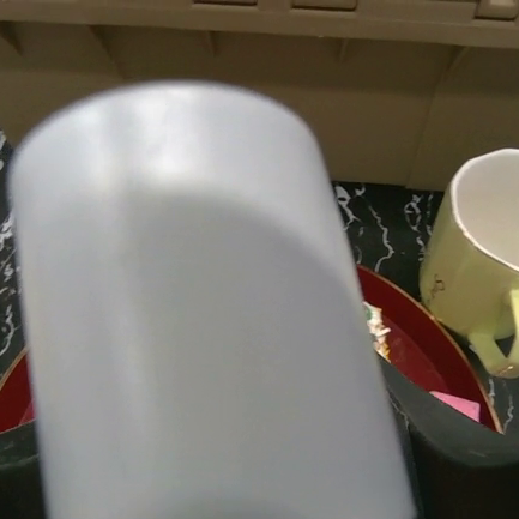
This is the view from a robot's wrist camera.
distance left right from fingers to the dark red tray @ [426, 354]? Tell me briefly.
Best guess: 3.8 in right.
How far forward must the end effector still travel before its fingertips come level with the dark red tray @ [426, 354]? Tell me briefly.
4.0 in ahead.
